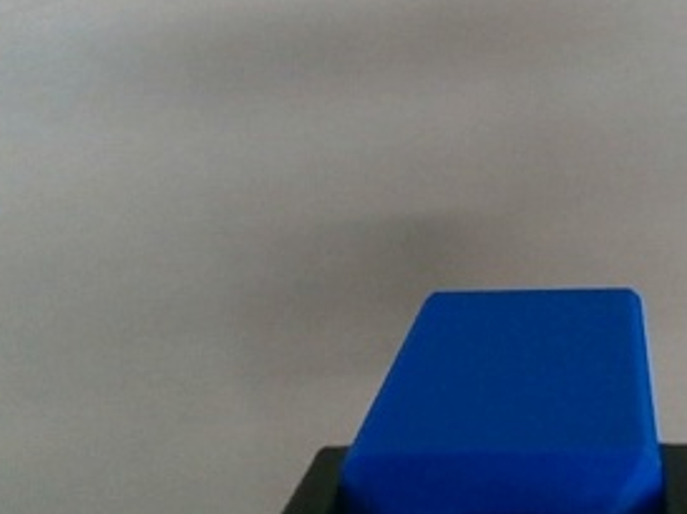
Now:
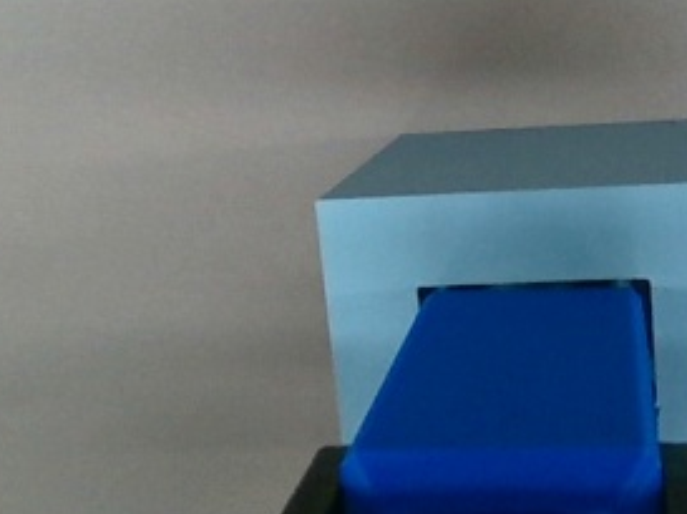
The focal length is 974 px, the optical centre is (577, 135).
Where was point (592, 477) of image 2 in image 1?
moved
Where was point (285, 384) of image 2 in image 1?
out of view
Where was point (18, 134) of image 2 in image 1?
out of view
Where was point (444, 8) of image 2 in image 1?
out of view
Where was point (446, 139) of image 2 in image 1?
out of view
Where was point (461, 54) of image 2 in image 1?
out of view
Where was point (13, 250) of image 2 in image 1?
out of view
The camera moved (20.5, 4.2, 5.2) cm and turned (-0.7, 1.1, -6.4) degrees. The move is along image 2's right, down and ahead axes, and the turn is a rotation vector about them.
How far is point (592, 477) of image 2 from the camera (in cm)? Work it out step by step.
Match in image 1: it moved, so can't triangulate
Depth by eye ≈ 14.0 cm
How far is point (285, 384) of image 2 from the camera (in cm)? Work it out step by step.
Match in image 1: out of view, so can't triangulate
Depth by eye ≈ 29.8 cm
